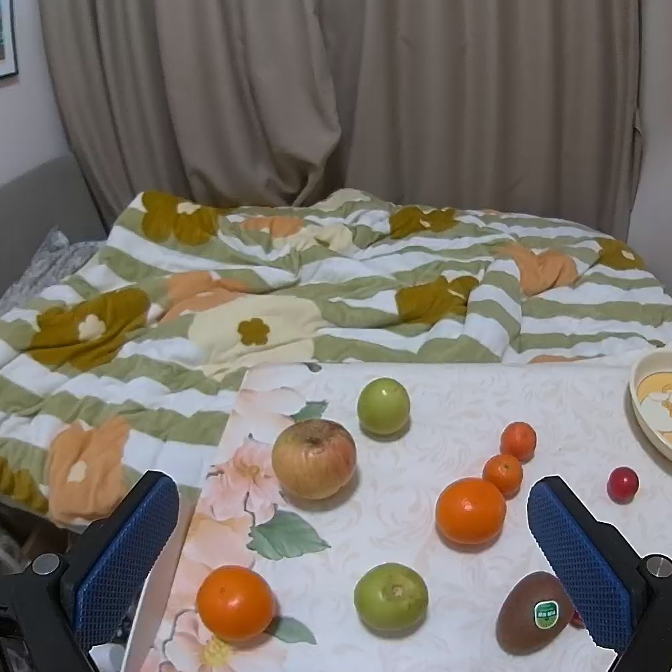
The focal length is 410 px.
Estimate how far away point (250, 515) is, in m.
0.344
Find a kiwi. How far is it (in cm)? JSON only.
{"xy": [535, 612], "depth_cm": 22.3}
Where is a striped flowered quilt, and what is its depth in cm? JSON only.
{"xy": [291, 296], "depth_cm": 87.7}
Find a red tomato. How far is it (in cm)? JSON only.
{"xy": [622, 484], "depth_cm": 31.5}
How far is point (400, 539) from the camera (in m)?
0.322
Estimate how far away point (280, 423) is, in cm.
43.0
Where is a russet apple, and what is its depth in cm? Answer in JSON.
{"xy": [313, 459], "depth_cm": 32.1}
